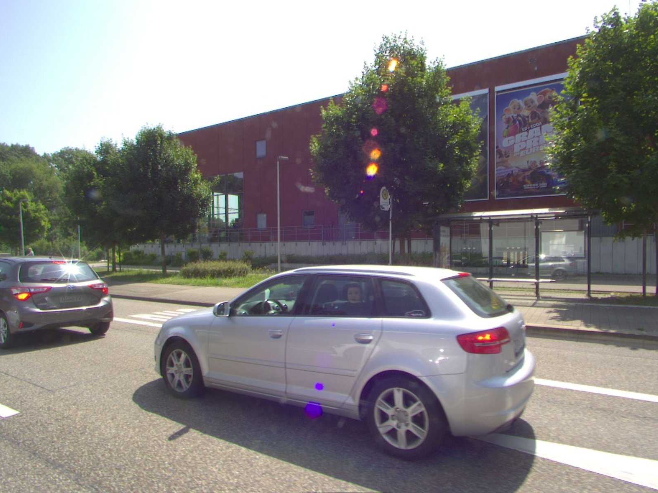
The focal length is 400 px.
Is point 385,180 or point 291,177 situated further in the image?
point 291,177

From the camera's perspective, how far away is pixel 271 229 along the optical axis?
3338cm

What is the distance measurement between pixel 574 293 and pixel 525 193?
11.9m

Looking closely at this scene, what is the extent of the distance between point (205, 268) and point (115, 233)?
985cm

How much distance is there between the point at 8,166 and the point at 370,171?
88.9 metres

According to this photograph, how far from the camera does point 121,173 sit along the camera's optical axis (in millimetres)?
22576

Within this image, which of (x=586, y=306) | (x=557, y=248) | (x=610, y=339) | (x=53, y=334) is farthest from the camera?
(x=557, y=248)

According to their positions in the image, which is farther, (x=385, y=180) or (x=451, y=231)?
(x=451, y=231)

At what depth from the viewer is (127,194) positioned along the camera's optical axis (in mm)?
22872

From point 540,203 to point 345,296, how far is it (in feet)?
70.3

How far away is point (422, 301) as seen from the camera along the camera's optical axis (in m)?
3.27

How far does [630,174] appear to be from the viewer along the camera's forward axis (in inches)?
412

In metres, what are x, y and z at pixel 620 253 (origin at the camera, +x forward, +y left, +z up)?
(18.81, -13.95, -0.32)

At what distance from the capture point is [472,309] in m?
2.97

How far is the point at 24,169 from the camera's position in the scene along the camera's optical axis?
7876 centimetres

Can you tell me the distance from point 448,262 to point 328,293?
34.3 feet

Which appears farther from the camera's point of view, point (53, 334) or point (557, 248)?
point (557, 248)

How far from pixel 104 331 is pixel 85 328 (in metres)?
0.92

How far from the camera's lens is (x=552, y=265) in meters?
20.4

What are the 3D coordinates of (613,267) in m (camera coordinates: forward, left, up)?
(18.97, -13.73, -0.98)

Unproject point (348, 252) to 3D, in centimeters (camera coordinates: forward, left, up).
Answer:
(2728, -132, -41)

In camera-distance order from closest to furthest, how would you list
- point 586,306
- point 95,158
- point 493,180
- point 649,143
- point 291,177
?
point 586,306 < point 649,143 < point 493,180 < point 95,158 < point 291,177

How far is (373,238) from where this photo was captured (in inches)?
1108
